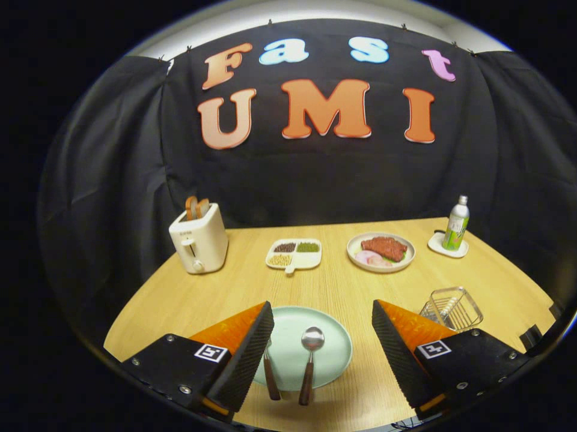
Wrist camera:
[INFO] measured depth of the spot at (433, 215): 29.3 in.
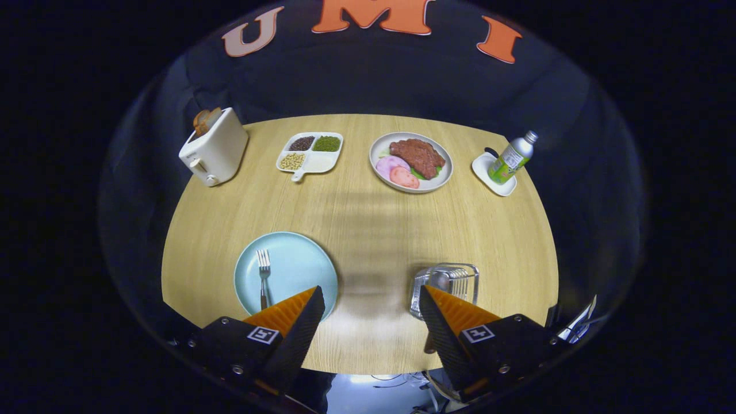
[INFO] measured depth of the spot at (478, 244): 13.6 in.
